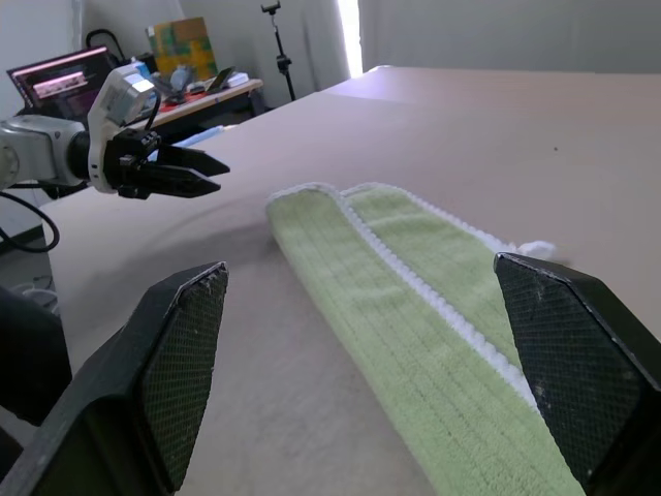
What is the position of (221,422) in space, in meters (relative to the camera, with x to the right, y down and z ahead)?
(-0.061, 0.103, 0.240)

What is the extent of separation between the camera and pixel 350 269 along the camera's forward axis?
323mm

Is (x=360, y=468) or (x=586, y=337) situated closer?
(x=586, y=337)

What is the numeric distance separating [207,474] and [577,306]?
0.212 metres

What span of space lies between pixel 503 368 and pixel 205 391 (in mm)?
183

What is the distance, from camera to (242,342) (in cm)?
28.9

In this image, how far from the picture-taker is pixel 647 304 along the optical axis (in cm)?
23.4

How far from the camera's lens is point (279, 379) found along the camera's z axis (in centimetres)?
25.4

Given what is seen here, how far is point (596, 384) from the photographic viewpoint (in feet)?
0.213

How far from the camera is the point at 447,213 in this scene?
0.366 metres

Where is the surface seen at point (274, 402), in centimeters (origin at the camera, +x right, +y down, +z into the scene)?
(-3.0, 9.2, 24.2)

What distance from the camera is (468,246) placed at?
1.041ft

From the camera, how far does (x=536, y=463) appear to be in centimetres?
16.9

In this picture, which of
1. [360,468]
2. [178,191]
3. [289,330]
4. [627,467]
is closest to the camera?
[627,467]

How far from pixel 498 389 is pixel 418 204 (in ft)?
0.710

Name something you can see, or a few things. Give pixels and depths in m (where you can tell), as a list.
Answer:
- laptop (53, 79)
- towel (412, 300): 0.278 m
